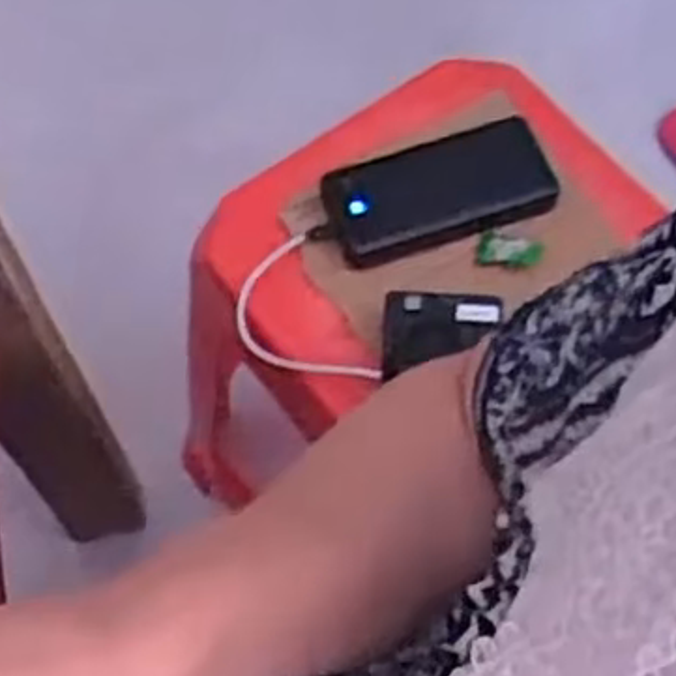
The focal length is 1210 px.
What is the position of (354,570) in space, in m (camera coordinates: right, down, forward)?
(0.005, 0.072, 0.378)

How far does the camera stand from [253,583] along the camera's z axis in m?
0.35

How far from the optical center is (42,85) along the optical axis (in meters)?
1.84

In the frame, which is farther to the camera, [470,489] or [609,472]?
[470,489]

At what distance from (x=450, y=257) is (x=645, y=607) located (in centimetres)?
57.4

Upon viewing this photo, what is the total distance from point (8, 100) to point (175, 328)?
0.52m

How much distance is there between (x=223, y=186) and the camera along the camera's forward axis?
6.859 feet

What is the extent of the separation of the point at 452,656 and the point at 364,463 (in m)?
0.08

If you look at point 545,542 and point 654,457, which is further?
point 545,542

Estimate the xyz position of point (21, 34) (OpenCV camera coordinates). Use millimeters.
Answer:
(-483, -463, 1835)

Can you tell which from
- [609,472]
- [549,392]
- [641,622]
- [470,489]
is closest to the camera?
[641,622]

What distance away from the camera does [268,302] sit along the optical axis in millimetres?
832

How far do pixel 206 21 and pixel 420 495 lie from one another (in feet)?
5.65

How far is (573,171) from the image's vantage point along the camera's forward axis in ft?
2.82

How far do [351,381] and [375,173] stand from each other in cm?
15.2

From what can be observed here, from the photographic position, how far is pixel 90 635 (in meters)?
0.29

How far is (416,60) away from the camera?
2.25 meters

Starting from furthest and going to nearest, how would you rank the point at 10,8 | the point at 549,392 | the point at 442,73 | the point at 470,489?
1. the point at 10,8
2. the point at 442,73
3. the point at 470,489
4. the point at 549,392

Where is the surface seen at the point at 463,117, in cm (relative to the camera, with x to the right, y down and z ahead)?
(9.1, -16.0, 88.0)

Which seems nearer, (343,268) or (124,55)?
(343,268)

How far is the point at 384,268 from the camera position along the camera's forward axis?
0.83m

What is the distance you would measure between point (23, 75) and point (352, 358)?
1193 millimetres

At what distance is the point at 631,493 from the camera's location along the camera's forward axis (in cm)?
29.6
